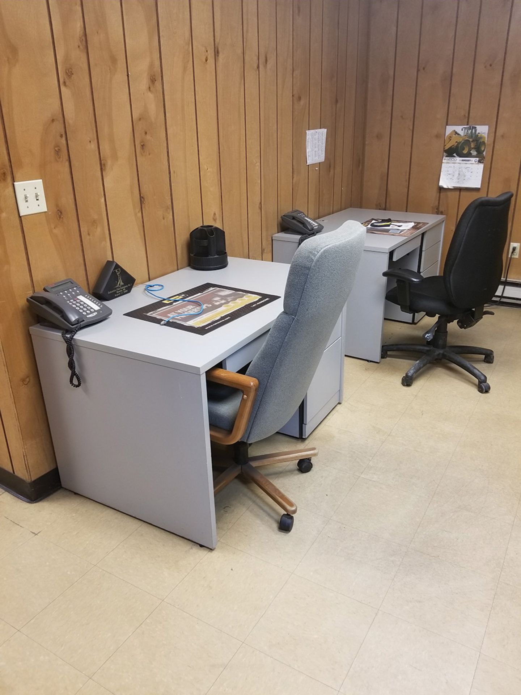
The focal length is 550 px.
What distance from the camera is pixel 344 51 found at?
3424 mm

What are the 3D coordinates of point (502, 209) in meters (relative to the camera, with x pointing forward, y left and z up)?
(2.52, -1.10, 0.63)

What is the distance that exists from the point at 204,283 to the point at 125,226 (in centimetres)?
38

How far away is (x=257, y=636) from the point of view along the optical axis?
1.51m

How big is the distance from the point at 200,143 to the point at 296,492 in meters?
1.55

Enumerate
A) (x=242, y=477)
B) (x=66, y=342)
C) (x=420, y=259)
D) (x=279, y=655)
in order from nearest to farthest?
(x=279, y=655) → (x=66, y=342) → (x=242, y=477) → (x=420, y=259)

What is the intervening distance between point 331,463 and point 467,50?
282 centimetres

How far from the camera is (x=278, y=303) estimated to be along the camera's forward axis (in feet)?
6.57

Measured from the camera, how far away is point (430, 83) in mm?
3627

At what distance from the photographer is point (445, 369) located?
2980 millimetres

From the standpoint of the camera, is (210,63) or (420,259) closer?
(210,63)

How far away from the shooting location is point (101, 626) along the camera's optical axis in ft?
5.08

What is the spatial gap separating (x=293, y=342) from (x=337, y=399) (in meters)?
1.12

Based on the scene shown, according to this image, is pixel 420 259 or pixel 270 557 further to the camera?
pixel 420 259

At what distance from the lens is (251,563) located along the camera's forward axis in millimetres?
1749

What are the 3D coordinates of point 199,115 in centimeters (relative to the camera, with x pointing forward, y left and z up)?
(240, 27, 101)

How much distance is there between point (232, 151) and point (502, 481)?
1881 mm

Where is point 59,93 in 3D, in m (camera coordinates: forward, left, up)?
(1.80, 0.66, 0.83)

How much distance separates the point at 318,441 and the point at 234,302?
0.75 meters

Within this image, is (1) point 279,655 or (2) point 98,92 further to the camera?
(2) point 98,92

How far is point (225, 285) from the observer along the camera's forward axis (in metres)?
2.23

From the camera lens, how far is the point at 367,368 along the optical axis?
3021 millimetres

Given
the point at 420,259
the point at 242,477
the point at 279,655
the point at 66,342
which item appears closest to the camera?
the point at 279,655
